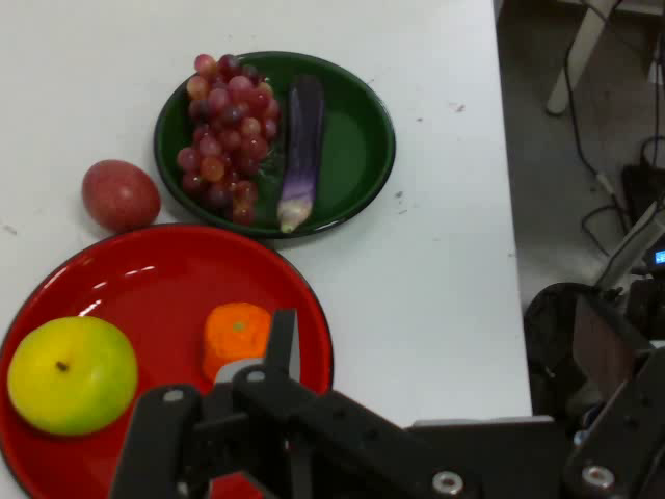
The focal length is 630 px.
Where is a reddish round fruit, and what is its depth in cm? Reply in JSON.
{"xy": [121, 197], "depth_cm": 51.2}
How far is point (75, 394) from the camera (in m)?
0.42
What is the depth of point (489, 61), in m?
0.69
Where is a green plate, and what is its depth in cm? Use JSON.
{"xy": [358, 135], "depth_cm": 61.8}
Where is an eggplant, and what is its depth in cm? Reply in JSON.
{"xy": [306, 93], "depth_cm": 61.0}
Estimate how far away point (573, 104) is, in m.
1.49
